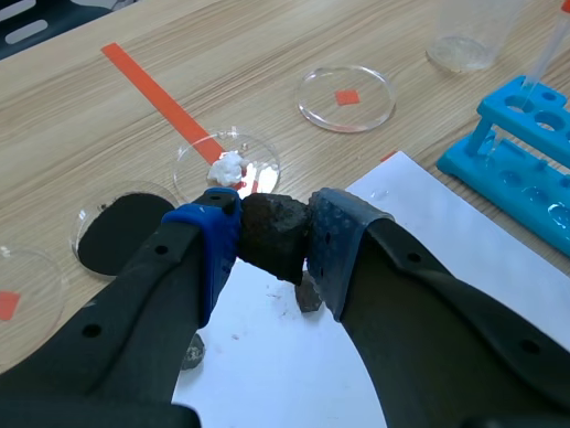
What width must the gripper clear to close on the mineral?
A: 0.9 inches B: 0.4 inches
A
